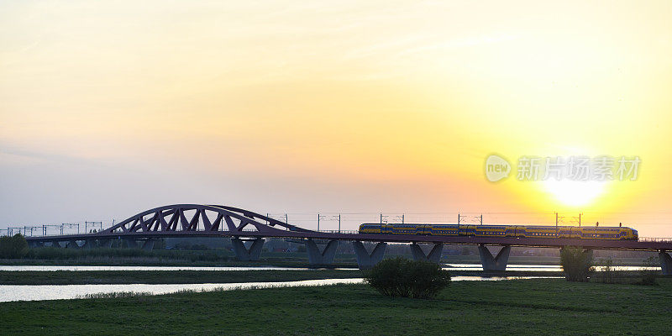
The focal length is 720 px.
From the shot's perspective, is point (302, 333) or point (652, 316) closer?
point (302, 333)

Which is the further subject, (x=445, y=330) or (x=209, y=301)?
(x=209, y=301)

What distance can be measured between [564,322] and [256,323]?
1865 cm

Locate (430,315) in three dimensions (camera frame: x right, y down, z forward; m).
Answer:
(6.09, 9.51, 46.66)

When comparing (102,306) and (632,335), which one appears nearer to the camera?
(632,335)

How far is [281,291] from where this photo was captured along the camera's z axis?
210ft

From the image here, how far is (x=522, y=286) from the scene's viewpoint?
77688mm

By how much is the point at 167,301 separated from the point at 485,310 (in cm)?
2269

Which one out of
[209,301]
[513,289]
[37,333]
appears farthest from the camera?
[513,289]

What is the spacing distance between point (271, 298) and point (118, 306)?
41.6 ft

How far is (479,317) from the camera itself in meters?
45.8

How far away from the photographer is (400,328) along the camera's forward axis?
133ft

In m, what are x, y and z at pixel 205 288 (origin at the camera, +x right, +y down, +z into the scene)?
(-13.34, 12.31, 73.88)

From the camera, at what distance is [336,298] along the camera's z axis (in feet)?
189

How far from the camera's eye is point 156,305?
162 feet

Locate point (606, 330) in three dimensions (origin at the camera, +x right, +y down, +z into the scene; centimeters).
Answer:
(1503, 902, 4016)

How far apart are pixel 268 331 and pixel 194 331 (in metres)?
3.89

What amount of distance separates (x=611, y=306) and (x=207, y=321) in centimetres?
3078

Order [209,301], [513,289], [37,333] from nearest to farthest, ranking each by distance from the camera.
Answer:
[37,333]
[209,301]
[513,289]

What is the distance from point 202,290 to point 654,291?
43829mm

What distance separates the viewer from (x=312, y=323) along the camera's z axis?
41.9 m

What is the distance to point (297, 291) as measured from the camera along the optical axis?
63094mm

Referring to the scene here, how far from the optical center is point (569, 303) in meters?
56.8
